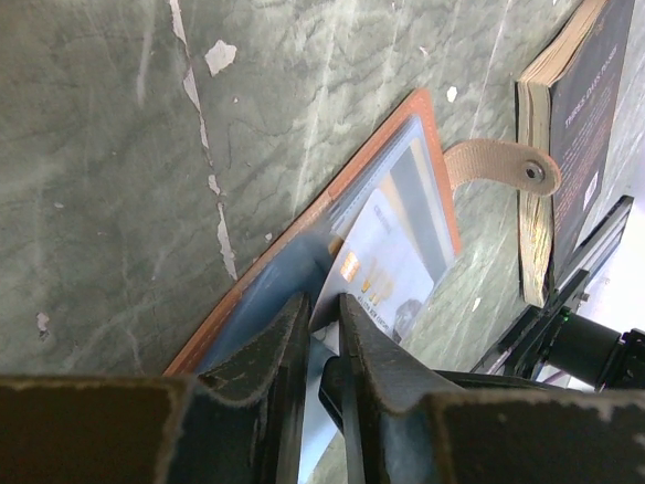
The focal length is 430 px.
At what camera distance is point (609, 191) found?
1.591ft

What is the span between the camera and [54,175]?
0.09 m

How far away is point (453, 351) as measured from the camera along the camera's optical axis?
29.4cm

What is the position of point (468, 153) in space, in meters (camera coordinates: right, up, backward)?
(0.064, 0.039, -0.187)

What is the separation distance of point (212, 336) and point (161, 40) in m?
0.08

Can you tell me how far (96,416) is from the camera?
3.0 cm

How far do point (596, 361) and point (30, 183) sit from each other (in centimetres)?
48.4

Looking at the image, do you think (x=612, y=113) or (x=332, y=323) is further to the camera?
(x=612, y=113)

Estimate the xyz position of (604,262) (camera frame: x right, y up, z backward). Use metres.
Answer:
(0.413, -0.030, -0.623)

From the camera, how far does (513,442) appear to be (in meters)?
0.03

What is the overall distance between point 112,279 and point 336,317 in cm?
8.0

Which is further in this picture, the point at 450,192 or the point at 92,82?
the point at 450,192

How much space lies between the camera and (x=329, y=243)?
15.2cm

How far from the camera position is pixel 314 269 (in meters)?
0.15

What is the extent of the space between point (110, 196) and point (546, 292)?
343 millimetres

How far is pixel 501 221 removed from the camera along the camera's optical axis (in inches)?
10.80

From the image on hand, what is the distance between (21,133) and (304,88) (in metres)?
0.07

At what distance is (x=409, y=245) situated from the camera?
0.19 metres

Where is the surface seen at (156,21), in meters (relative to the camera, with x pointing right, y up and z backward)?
(-0.035, 0.046, -0.091)

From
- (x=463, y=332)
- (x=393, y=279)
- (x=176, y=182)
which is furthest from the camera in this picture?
(x=463, y=332)

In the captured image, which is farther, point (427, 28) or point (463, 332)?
point (463, 332)

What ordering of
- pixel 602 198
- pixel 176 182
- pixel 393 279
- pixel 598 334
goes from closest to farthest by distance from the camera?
1. pixel 176 182
2. pixel 393 279
3. pixel 598 334
4. pixel 602 198

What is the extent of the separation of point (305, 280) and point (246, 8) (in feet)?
0.27
